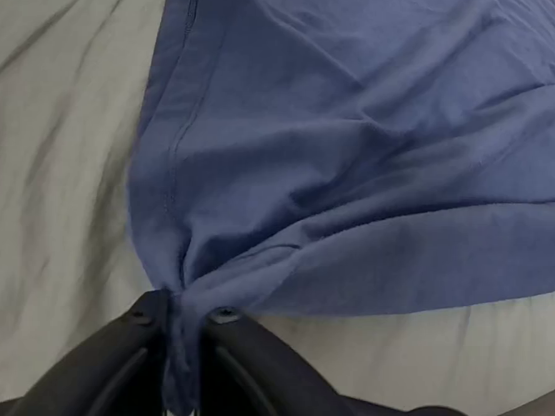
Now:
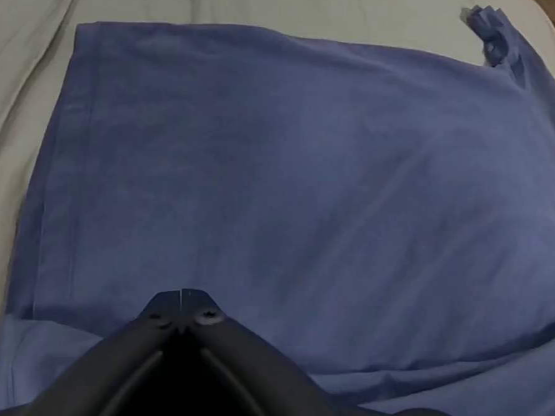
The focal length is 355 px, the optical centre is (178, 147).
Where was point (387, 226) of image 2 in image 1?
[462, 64]
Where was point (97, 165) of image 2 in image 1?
out of view
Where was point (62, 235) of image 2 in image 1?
[204, 16]
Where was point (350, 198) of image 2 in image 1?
[431, 38]
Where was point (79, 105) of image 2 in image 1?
out of view
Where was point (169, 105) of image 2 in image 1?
out of view
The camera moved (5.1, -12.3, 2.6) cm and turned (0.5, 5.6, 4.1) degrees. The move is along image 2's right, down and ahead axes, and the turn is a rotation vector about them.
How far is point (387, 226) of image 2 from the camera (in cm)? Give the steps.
Match in image 1: (462, 64)
Lens distortion: too large to triangulate
Depth ≈ 19.5 cm
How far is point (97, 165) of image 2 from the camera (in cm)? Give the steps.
Match in image 1: out of view, so can't triangulate
Depth ≈ 19.9 cm
